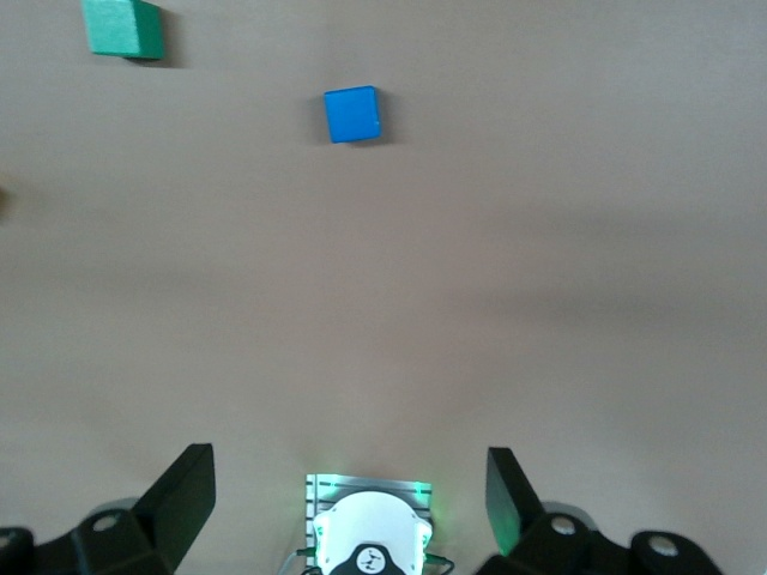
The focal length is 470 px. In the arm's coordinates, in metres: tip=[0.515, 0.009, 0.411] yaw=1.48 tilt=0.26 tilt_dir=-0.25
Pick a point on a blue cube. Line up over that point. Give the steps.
Blue cube: at (350, 107)
Spot straight below the gripper: (387, 211)
Offset right in the picture ≈ -0.035 m
Offset up in the picture ≈ 0.116 m
Picture right, in the arm's axes = (cos(yaw), sin(yaw)) = (cos(1.48), sin(1.48)) = (0.091, 0.996)
Picture up, in the arm's axes = (-sin(yaw), cos(yaw)) = (-0.996, 0.091)
Move = offset right × picture right + offset up × picture up = -0.035 × (0.091, 0.996) + 0.116 × (-0.996, 0.091) = (-0.119, -0.024) m
Target = tip + move = (0.515, 0.009) + (-0.119, -0.024) = (0.396, -0.015) m
Length of the move = √((-0.119)² + (-0.024)²) = 0.121 m
Lined up before the move (within 0.02 m)? 0.121 ≥ 0.02, so no
